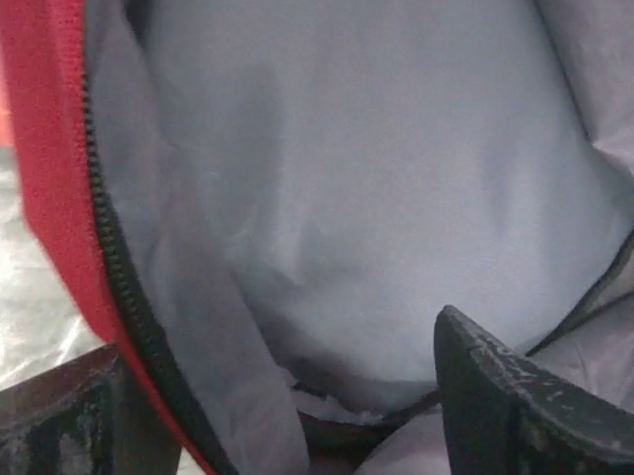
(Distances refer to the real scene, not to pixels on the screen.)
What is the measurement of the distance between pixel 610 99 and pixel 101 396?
0.206 m

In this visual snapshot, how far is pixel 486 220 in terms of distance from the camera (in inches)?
8.64

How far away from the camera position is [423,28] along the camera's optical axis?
18.8 cm

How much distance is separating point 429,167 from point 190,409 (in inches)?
4.81

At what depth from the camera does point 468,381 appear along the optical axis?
108mm

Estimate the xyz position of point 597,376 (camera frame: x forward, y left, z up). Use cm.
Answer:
(25.2, -12.5, -6.2)

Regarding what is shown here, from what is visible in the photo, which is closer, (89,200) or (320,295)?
(89,200)

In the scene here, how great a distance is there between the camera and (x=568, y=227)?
24.0cm

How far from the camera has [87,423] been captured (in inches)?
3.32

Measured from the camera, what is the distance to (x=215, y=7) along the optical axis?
0.162 meters

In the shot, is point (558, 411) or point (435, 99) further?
point (435, 99)

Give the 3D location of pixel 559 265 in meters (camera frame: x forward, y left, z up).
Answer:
(0.244, -0.104, -0.012)

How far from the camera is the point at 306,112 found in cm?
18.1

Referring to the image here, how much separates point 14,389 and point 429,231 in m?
0.151

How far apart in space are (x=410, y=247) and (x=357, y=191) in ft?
0.101

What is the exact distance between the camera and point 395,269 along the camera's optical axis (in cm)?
20.9

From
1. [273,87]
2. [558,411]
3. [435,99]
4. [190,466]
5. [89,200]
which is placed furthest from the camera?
[190,466]

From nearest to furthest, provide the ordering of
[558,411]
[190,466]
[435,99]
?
[558,411] → [435,99] → [190,466]

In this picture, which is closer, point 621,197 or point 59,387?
point 59,387

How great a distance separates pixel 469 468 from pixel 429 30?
0.455 feet

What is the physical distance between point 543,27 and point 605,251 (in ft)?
0.361

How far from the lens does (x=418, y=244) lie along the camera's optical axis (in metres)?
0.210

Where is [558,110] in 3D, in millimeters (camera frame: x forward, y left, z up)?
(219, -93, 49)
